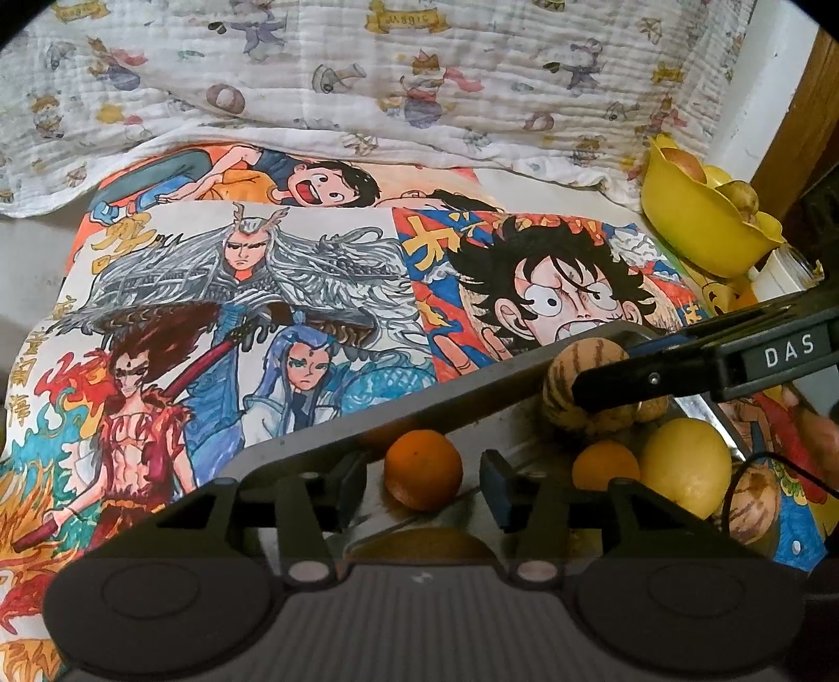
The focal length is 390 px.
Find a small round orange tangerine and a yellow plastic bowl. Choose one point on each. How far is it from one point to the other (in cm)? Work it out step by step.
Small round orange tangerine: at (423, 467), depth ≈ 15.1 cm
Yellow plastic bowl: at (695, 219), depth ≈ 31.3 cm
Difference in the image plane ≈ 34.4 cm
Depth difference = 31.3 − 15.1 = 16.2 cm
Distance = √(difference in the image plane² + depth difference²) = √(34.4² + 16.2²) = 38.0 cm
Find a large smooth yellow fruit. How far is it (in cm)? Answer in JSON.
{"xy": [686, 460], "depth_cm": 14.6}
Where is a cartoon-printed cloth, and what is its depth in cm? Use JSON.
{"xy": [557, 91], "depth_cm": 31.0}
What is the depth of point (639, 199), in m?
0.412
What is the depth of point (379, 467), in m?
0.169
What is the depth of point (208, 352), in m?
0.179
